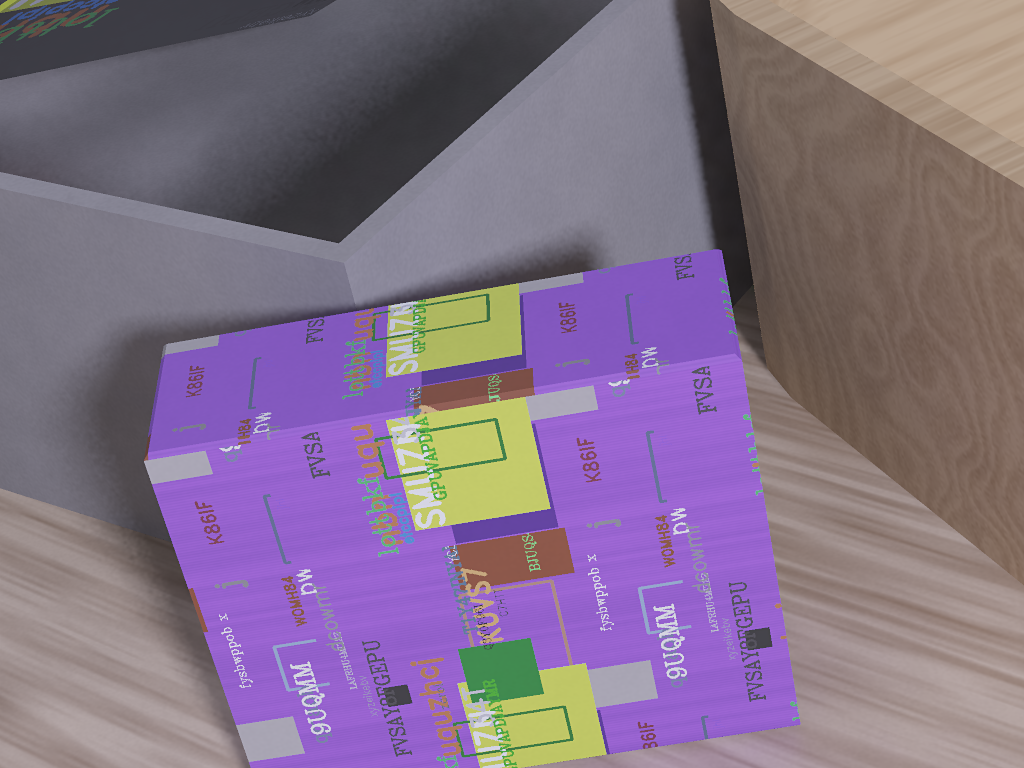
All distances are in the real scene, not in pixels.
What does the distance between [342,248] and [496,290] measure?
28 millimetres

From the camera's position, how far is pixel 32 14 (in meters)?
0.471

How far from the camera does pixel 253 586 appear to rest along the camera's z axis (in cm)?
34.9

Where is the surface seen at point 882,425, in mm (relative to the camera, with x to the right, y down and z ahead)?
(64, 7, 408)

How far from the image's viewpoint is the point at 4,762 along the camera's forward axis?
15.62 inches

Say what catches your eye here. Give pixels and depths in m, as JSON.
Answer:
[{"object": "box", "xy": [479, 524], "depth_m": 0.343}]

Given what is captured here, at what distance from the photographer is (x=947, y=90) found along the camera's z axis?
18.14 inches

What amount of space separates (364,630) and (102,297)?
0.283 feet

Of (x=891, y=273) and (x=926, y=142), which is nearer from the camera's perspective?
(x=926, y=142)

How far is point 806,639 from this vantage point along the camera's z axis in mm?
384

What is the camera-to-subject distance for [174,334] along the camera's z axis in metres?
0.398

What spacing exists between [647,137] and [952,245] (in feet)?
0.274

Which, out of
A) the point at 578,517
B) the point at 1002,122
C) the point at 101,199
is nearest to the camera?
the point at 578,517

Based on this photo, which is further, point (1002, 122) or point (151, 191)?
point (151, 191)

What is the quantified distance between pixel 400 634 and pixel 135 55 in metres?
0.288

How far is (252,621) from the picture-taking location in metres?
0.353

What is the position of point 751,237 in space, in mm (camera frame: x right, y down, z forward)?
(43, -27, 428)

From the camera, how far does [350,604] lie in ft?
1.153
